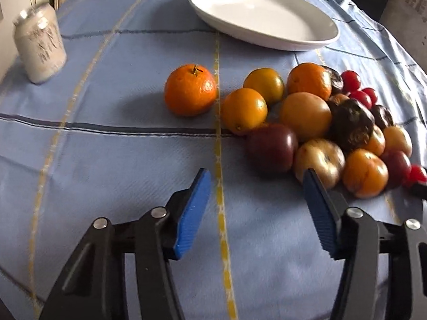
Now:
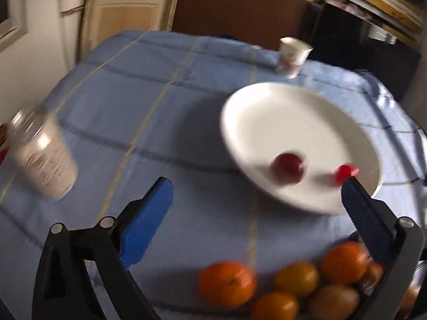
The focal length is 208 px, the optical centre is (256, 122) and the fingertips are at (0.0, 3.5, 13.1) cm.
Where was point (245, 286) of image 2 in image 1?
[209, 78]
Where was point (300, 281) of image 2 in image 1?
[266, 82]
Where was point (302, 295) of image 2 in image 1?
[270, 101]
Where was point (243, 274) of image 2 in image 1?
[207, 69]
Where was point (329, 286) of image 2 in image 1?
[296, 93]
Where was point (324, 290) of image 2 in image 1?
[292, 96]
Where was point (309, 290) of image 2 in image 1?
[276, 97]
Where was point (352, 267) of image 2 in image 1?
[317, 84]
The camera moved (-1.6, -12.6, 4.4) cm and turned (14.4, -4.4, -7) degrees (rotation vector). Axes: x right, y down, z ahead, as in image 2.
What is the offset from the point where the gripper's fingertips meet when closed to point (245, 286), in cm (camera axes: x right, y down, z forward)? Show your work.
Match in image 1: (209, 78)
Lens distortion: too large to triangulate
Depth ≈ 12.4 cm
Right of the camera ≈ -0.9 cm
Down from the camera ≈ 12.9 cm
From the fingertips = (right, down, depth) − fingertips = (-0.9, 12.9, 12.4) − (0.0, 3.5, 13.1) = (-0.9, 9.4, -0.7) cm
Is that point where the fingertips would close? no
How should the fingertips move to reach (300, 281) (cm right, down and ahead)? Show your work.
Match in image 1: (266, 82)
Lens distortion: too large to triangulate
Depth ≈ 13.6 cm
Right of the camera ≈ 3.8 cm
Down from the camera ≈ 13.7 cm
From the fingertips = (right, down, depth) − fingertips = (3.8, 13.7, 13.6) − (0.0, 3.5, 13.1) = (3.8, 10.2, 0.5) cm
Is that point where the fingertips would close? no
